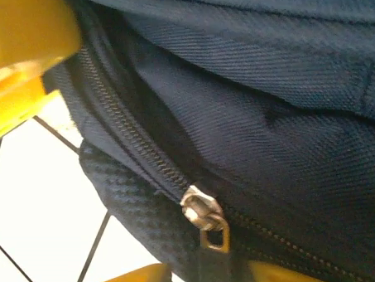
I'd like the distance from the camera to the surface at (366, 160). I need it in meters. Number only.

0.066

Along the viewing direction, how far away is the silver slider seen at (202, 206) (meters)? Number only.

0.087

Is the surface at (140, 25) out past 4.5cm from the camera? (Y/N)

Y.

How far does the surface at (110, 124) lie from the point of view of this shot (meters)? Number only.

0.101

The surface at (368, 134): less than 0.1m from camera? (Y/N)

Y.

